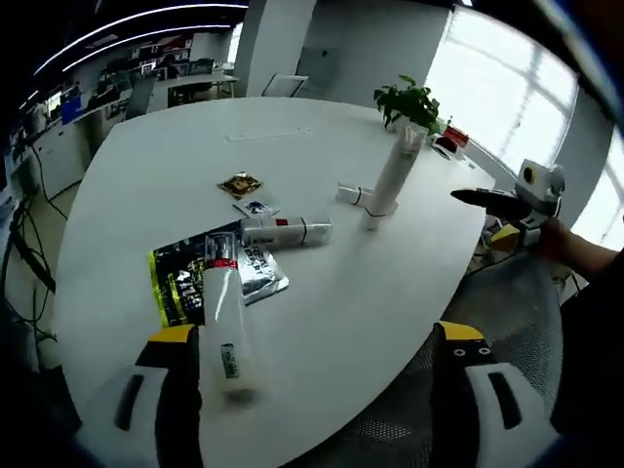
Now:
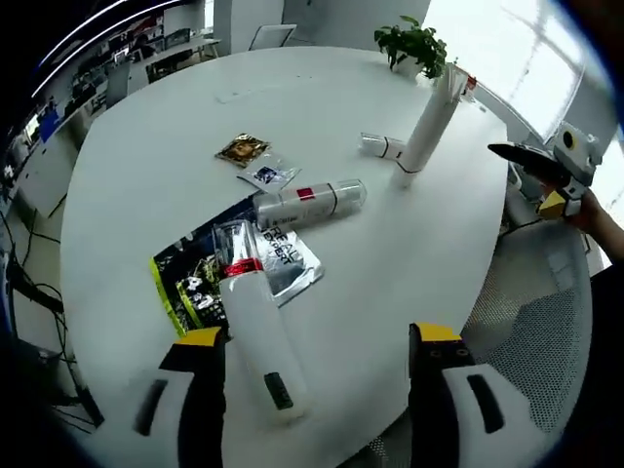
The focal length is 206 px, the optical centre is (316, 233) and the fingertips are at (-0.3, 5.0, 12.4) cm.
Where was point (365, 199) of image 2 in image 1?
[331, 234]
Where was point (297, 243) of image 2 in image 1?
[270, 260]
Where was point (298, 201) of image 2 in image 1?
[275, 228]
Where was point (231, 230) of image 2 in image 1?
[221, 239]
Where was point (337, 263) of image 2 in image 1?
[302, 281]
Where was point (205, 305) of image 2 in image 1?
[188, 293]
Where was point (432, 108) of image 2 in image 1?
[392, 158]
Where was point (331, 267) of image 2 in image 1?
[296, 283]
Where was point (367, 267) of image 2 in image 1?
[326, 287]
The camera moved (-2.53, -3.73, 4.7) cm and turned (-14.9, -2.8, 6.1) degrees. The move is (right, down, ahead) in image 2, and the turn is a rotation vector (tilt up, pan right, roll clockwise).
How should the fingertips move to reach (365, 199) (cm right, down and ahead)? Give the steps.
Match in image 1: (331, 234)
Lens distortion: small
With the camera's turn undone = (331, 234) rotated by (14.9, 2.8, -6.1) degrees = (339, 177)
Disparity in x = 339 - 365 = -26 px
Pixels from centre = 339 - 316 = 23 px
Depth = (focal length × move right - pixels from centre × move ahead) / disparity = (206 × (-2.53) - 23 × 4.7) / (-26) = (-521.18 - 108.1) / (-26) = -629.28 / (-26) = 24.2 cm
Right of the camera = (x - centre x) × depth / focal length = (365 - 316) × 24.2 / 206 = 5.8 cm
Down from the camera = (y - centre y) × depth / focal length = (199 - 233) × 24.2 / 206 = -4.0 cm
From the fingertips = (right, down, depth) - fingertips = (5.8, -4.0, 24.2) - (-0.3, 5.0, 12.4) = (6.1, -9.0, 11.8) cm
If I closed now, would that point be between the fingertips? no
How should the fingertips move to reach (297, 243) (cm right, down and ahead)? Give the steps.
Match in image 1: (270, 260)
Lens distortion: small
With the camera's turn undone = (270, 260) rotated by (14.9, 2.8, -6.1) degrees = (281, 210)
Disparity in y = 210 - 243 = -33 px
Pixels from centre = 210 - 233 = -23 px
Depth = (focal length × move down - pixels from centre × move ahead) / disparity = (206 × (-3.73) - (-23) × 4.7) / (-33) = (-768.38 - (-108.1)) / (-33) = -660.28 / (-33) = 20.0 cm
Right of the camera = (x - centre x) × depth / focal length = (297 - 316) × 20.0 / 206 = -1.8 cm
Down from the camera = (y - centre y) × depth / focal length = (243 - 233) × 20.0 / 206 = 1.0 cm
From the fingertips = (right, down, depth) - fingertips = (-1.8, 1.0, 20.0) - (-0.3, 5.0, 12.4) = (-1.5, -4.0, 7.6) cm
If I closed now, would that point be between the fingertips? no
